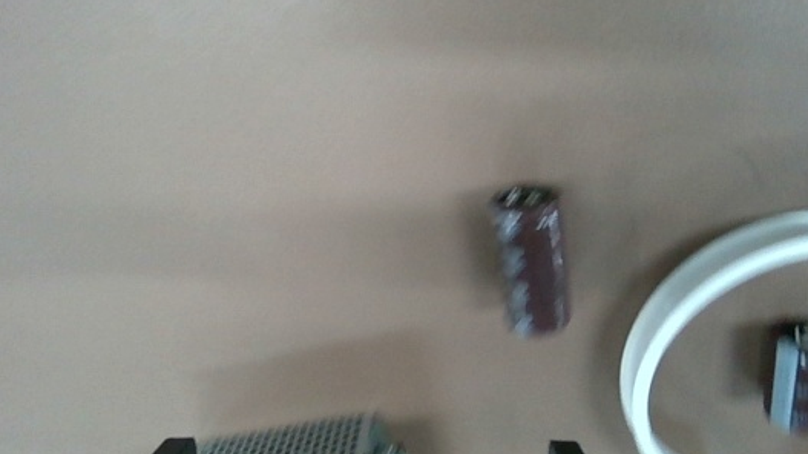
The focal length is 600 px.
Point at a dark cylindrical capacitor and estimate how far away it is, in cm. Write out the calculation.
Position in the image: (525, 212)
Opposite edges: (523, 186), (538, 333)
Apparent size = √((538 − 523)² + (333 − 186)²) = 148 px
Actual size ≈ 6.6 cm
Distance = focal length × actual size / apparent size = 600 × 6.6 / 148 = 26.8 cm
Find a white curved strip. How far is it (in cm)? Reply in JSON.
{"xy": [764, 246], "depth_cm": 25.1}
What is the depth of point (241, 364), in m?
0.31
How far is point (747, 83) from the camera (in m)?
0.24
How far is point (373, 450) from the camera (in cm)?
29.6
